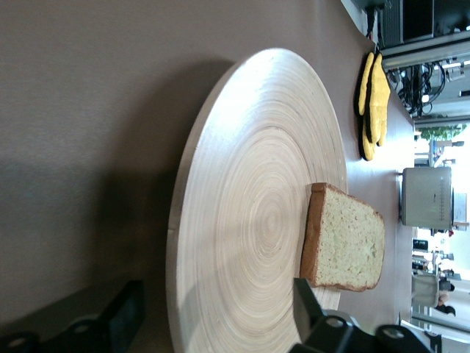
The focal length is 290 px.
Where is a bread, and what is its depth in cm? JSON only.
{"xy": [345, 233], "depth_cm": 34.0}
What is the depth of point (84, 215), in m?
0.143
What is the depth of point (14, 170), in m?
0.119
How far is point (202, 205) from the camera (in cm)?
16.9
